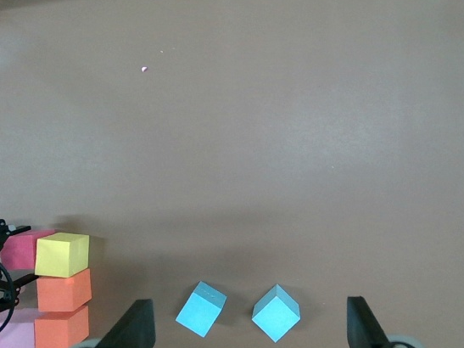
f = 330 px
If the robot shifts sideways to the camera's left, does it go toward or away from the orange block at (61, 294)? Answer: toward
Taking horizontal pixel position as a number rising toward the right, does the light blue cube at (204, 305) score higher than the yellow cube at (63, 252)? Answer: yes
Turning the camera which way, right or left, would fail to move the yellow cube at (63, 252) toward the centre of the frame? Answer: right
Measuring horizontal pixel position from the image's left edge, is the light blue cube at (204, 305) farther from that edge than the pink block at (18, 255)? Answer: yes
